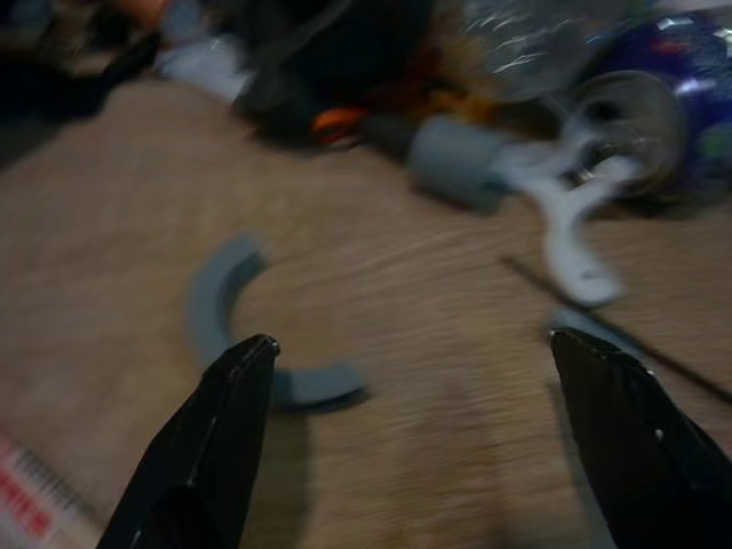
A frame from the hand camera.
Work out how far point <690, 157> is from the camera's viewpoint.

About 16.6 cm from the camera.

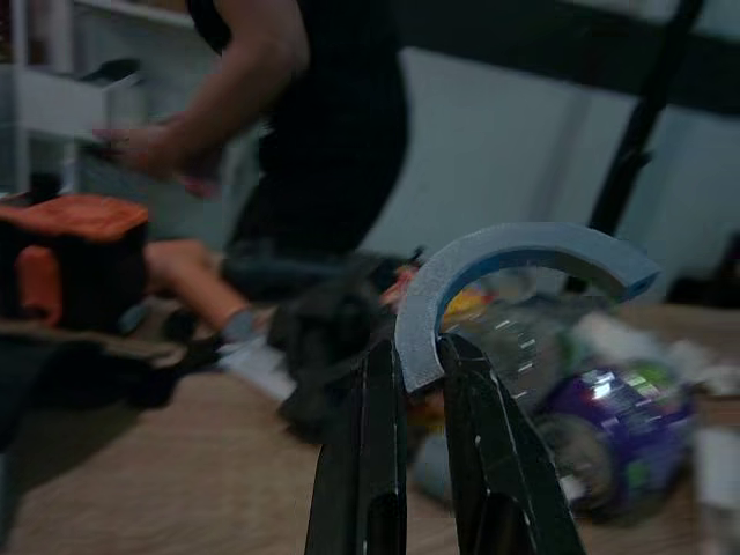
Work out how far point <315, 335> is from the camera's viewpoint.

About 28.3 cm from the camera.

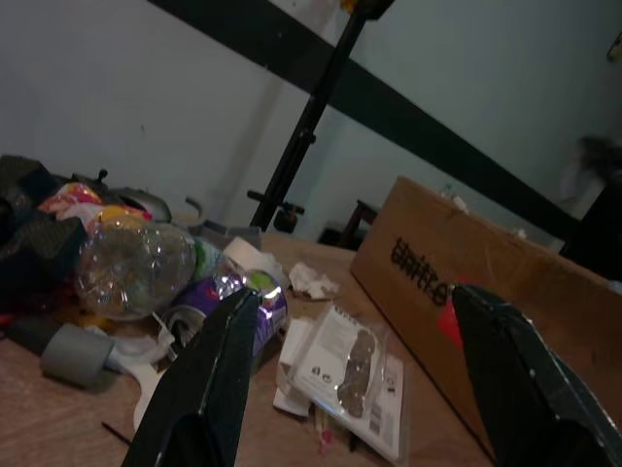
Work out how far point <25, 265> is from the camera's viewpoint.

About 21.6 cm from the camera.

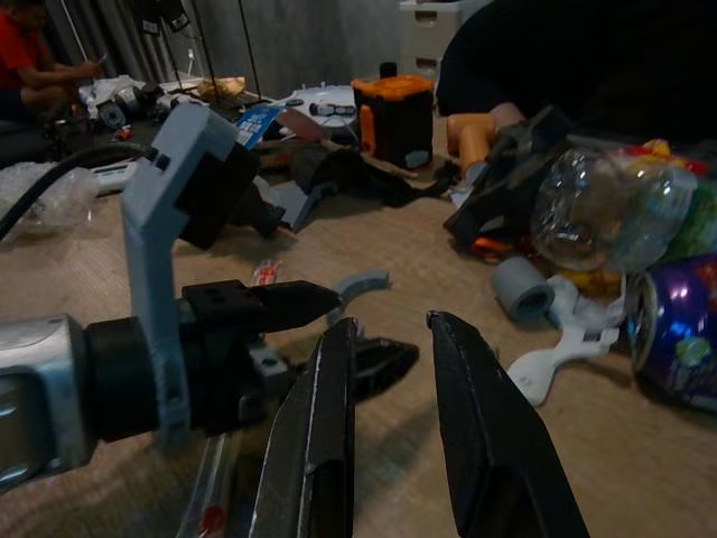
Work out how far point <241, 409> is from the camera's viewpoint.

About 18.3 cm from the camera.

